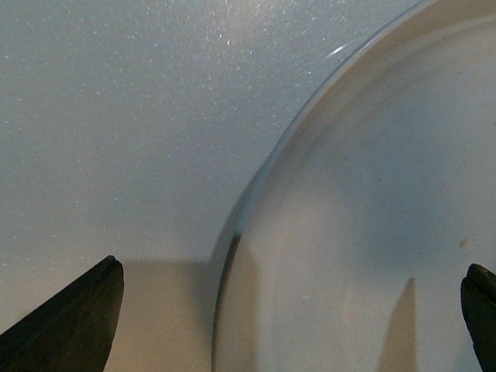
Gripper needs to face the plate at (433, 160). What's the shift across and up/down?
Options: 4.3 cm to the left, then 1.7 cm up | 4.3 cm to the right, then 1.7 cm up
4.3 cm to the right, then 1.7 cm up
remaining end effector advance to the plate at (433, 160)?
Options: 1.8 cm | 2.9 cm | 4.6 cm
2.9 cm
